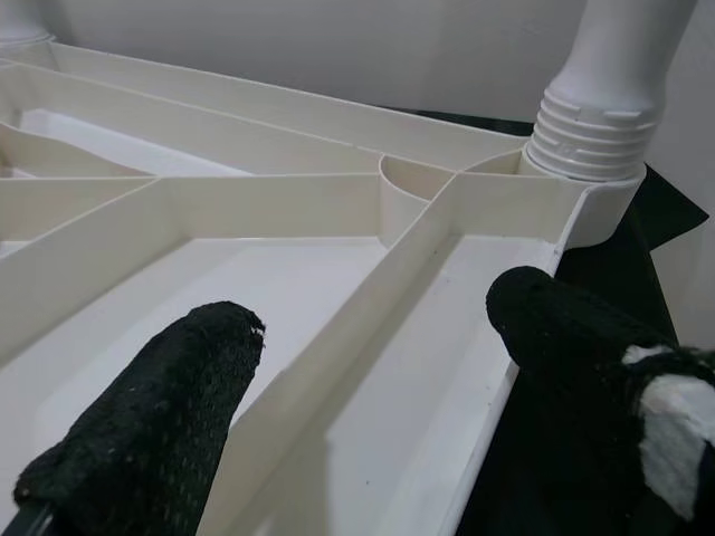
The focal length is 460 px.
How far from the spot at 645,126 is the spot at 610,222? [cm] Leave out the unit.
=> 5.0
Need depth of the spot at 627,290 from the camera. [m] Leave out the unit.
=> 0.224
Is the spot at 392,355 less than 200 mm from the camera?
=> Yes
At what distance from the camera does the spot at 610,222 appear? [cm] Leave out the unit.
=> 22.8
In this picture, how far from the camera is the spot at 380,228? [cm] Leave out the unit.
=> 23.0
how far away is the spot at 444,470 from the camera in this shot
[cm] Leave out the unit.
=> 13.0
